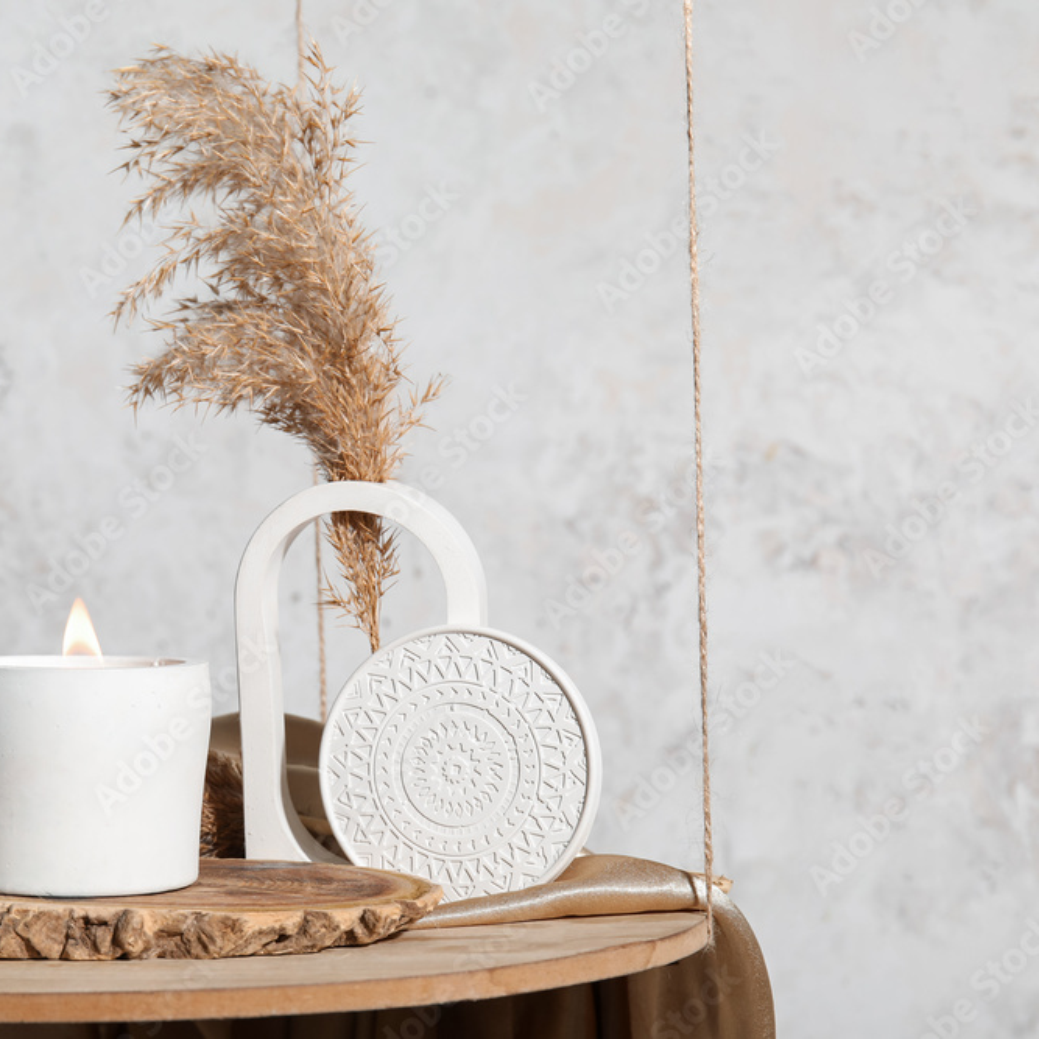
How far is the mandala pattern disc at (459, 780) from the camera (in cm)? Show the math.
Edges: (320, 762), (599, 762)
Actual size ≈ 9.8 cm
Size in the image = 599 - 320 = 279 px
Focal length ≈ 3590 px
Depth = focal length * actual size / size in the image = 3590 * 9.8 / 279 = 126.1 cm
